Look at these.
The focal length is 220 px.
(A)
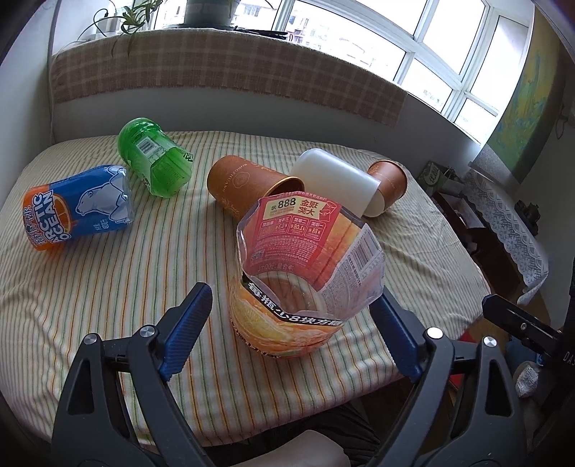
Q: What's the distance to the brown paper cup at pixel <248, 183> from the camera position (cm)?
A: 18.5 centimetres.
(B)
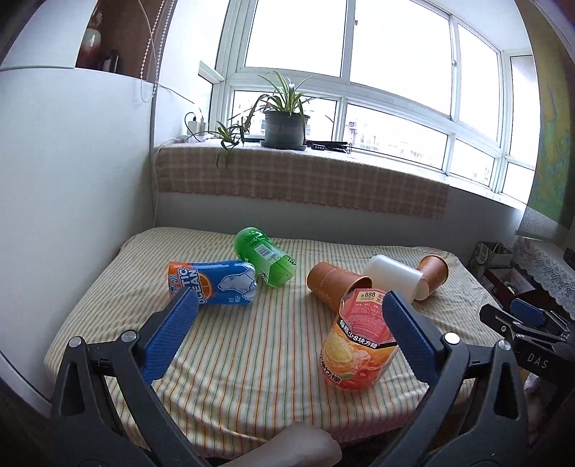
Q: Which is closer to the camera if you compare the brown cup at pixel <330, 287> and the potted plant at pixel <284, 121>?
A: The brown cup.
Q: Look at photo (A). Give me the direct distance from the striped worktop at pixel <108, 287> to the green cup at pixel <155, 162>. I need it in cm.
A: 12.4 centimetres.
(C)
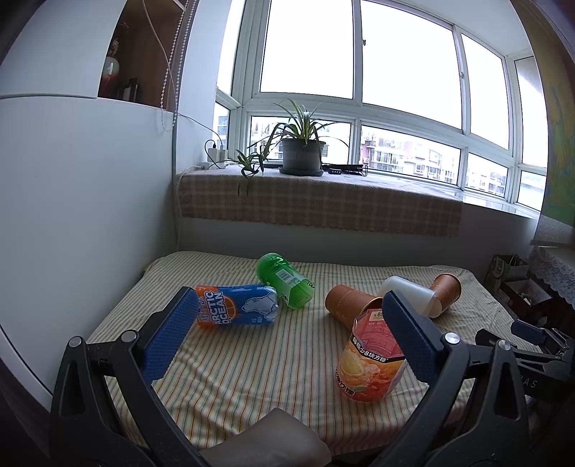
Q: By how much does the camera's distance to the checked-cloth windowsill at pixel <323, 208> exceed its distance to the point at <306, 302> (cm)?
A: 23.0 centimetres.
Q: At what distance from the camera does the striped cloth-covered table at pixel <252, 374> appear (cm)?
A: 23.3 centimetres.
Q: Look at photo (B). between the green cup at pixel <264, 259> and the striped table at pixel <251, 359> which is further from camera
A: The green cup.
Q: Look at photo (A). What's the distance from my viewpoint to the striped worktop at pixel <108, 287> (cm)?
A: 13.6 centimetres.
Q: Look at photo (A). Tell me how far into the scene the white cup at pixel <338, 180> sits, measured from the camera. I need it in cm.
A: 22.6 centimetres.
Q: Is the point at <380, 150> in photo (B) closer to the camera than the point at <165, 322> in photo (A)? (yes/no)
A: No.
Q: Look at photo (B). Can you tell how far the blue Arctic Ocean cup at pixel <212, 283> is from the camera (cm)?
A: 27.1 centimetres.
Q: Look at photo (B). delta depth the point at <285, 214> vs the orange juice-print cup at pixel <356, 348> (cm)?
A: 43.2 centimetres.
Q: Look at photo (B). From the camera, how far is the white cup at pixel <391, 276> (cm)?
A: 31.1 centimetres.
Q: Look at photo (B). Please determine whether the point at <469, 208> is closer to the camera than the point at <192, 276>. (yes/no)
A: No.
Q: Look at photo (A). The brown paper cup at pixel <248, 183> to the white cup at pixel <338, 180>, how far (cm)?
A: 9.6 centimetres.
